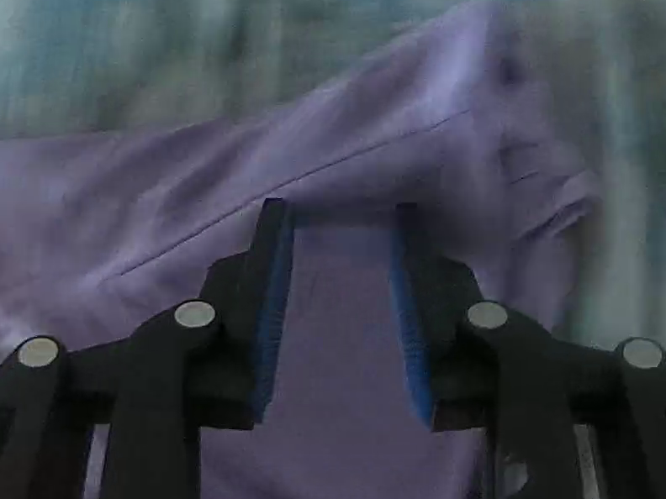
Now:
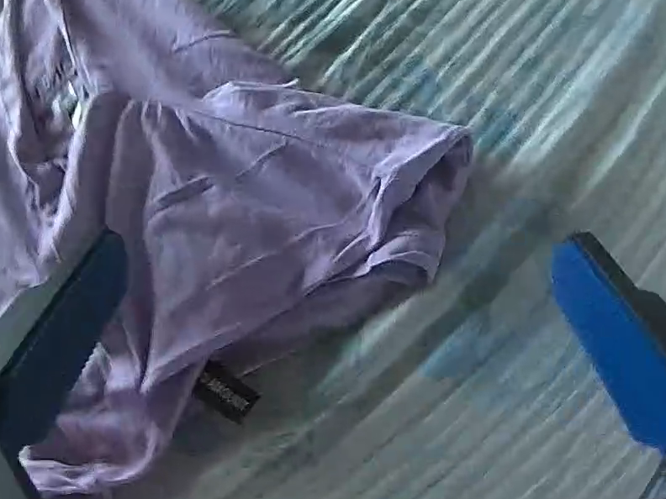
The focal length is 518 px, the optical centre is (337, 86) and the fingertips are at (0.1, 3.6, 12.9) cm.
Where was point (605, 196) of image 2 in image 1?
out of view
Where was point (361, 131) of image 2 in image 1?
[376, 97]
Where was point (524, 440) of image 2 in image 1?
out of view
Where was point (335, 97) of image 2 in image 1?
[297, 96]
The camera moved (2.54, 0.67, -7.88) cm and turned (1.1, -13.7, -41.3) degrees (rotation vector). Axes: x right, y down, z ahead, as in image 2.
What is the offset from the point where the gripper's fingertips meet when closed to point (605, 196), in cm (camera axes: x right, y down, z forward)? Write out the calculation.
Same point in image 1: out of view, so can't triangulate
Estimated depth ≈ 18.4 cm
Right of the camera ≈ 10.8 cm
Down from the camera ≈ 4.4 cm
From the fingertips = (right, down, depth) − fingertips = (10.8, 4.4, 18.4) − (0.1, 3.6, 12.9) = (10.7, 0.8, 5.5) cm
Between the fingers? no
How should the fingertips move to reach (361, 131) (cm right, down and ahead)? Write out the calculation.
Same point in image 1: (376, 97)
Lens distortion: small
Corrected for the turn = (376, 97) rotated by (-1.1, 13.7, 41.3) degrees = (473, 175)
Disparity in x = 473 − 361 = 112 px
Pixels from centre = 473 − 337 = 136 px
Depth = (focal length × move right − pixels from centre × move ahead) / disparity = (518 × 2.54 − 136 × (-7.88)) / 112 = (1315.72 − (-1071.68)) / 112 = 2387.4 / 112 = 21.3 cm
Right of the camera = (x − centre x) × depth / focal length = (361 − 337) × 21.3 / 518 = 1.0 cm
Down from the camera = (y − centre y) × depth / focal length = (131 − 86) × 21.3 / 518 = 1.9 cm
From the fingertips = (right, down, depth) − fingertips = (1.0, 1.9, 21.3) − (0.1, 3.6, 12.9) = (0.9, -1.7, 8.4) cm
Between the fingers? no
